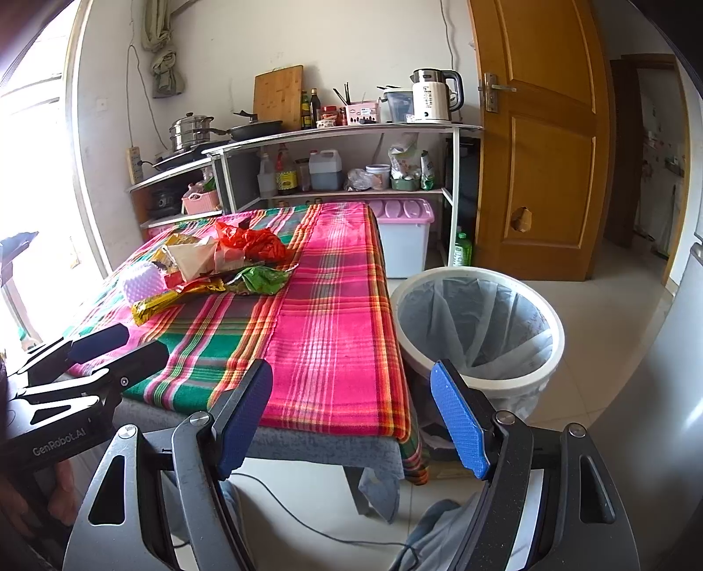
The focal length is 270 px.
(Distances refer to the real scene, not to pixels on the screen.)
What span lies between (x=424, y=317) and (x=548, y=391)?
637 millimetres

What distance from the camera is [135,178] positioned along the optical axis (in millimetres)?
1067

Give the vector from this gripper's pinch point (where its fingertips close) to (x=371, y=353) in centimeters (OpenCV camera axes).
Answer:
(1.7, 1.1, 9.3)

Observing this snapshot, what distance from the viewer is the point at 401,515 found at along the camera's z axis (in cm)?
45.3

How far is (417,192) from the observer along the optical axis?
4.048 feet

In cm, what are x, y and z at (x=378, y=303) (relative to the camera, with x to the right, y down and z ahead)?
(3.0, 0.8, 28.2)

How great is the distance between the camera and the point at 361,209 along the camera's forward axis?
578 millimetres

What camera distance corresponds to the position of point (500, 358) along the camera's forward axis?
377 millimetres

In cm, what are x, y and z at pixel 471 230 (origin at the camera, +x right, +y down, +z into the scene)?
(57.1, -30.8, 115.9)

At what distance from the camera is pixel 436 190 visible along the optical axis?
4.003 ft

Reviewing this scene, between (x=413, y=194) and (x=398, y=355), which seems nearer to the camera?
(x=398, y=355)

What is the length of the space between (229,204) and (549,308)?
127.5cm

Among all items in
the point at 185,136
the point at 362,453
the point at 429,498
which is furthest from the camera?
the point at 185,136

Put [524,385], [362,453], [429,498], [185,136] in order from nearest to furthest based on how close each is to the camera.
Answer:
[362,453] < [524,385] < [429,498] < [185,136]

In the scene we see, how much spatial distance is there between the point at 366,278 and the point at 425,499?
537 mm

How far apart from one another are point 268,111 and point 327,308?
1435 mm

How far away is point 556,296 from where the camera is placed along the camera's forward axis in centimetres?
106.6

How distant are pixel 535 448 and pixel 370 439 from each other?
0.401ft

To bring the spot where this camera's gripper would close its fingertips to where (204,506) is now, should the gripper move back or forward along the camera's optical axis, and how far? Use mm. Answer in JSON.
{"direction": "back", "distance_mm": 89}

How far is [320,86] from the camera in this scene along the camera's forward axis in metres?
1.135

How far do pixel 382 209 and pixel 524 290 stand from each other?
3.146 feet

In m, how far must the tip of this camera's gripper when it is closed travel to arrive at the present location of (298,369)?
0.093

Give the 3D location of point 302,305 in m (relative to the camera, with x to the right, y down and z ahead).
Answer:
(-0.050, 0.010, 0.288)

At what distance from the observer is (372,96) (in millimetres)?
1006

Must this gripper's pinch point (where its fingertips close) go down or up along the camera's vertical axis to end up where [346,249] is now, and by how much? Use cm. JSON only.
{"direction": "up", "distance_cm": 10.7}

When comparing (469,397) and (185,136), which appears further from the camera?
(185,136)

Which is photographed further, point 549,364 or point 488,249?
point 488,249
